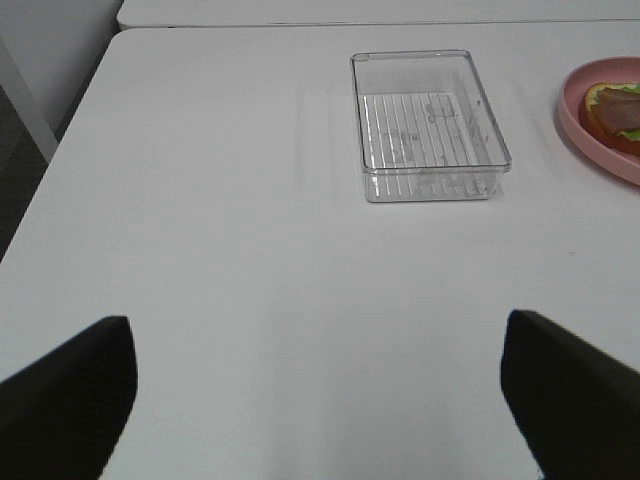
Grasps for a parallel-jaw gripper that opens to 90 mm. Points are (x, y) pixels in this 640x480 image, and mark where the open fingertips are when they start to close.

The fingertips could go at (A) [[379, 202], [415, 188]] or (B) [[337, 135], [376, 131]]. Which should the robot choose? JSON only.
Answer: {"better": "B", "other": "finger_hits_object"}

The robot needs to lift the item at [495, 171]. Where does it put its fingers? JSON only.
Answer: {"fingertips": [[454, 123], [511, 140]]}

